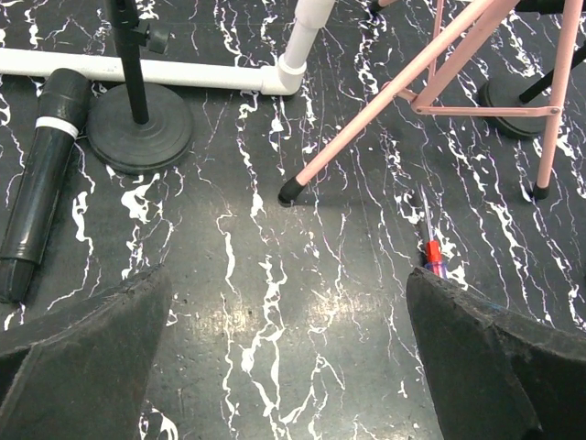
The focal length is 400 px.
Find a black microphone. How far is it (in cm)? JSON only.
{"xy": [65, 98], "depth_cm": 39.1}
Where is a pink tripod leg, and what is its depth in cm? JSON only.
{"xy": [377, 101], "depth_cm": 37.4}
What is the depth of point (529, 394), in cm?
7.3
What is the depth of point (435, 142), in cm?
53.2
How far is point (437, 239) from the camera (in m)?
0.475
